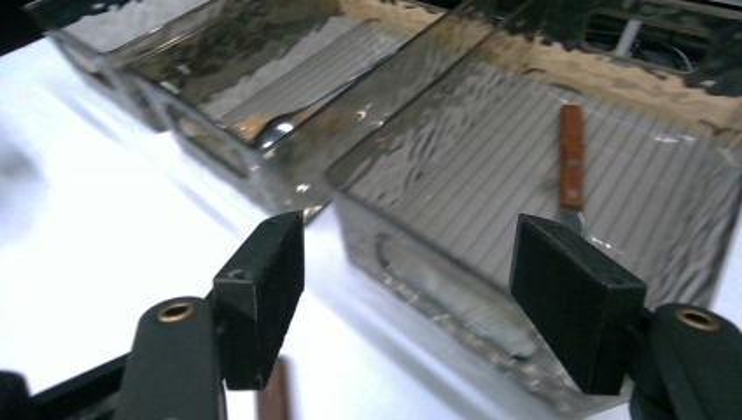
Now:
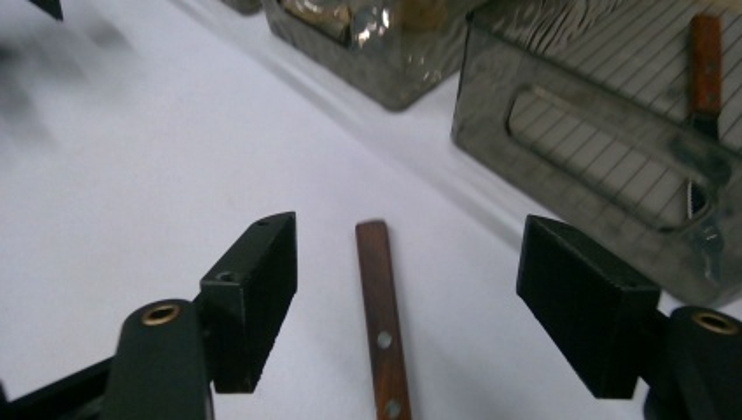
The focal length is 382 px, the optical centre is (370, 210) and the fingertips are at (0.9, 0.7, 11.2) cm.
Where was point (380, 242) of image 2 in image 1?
[274, 383]
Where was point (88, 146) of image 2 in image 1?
out of view
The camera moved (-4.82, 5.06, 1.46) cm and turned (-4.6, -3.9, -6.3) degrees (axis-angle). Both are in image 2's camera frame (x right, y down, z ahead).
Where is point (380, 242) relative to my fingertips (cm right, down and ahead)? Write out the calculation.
In image 1: (274, 383)
Lens distortion: small
Corrected for the turn = (274, 383) rotated by (4.6, 3.9, 6.3) degrees = (288, 335)
Parallax in y = 335 - 242 = 93 px
Pixels from centre = 335 - 210 = 125 px
Depth = (focal length · move down - pixels from centre · move ahead) / parallax = (382 · 5.06 - 125 · 1.46) / 93 = (1932.92 - 182.5) / 93 = 1750.42 / 93 = 18.8 cm
Right of the camera = (x - centre x) · depth / focal length = (380 - 370) · 18.8 / 382 = 0.5 cm
Down from the camera = (y - centre y) · depth / focal length = (242 - 210) · 18.8 / 382 = 1.6 cm
Offset = (right, down, depth) - fingertips = (0.5, 1.6, 18.8) - (0.9, 0.7, 11.2) = (-0.4, 0.9, 7.6) cm
Between the fingers? no
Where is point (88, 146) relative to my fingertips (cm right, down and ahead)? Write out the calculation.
In image 1: out of view, so can't triangulate
Depth by eye ≈ 25.4 cm
Right of the camera ≈ -19.0 cm
Down from the camera ≈ -4.3 cm
Offset = (right, down, depth) - fingertips = (-19.0, -4.3, 25.4) - (0.9, 0.7, 11.2) = (-19.9, -5.0, 14.2) cm
Between the fingers? no
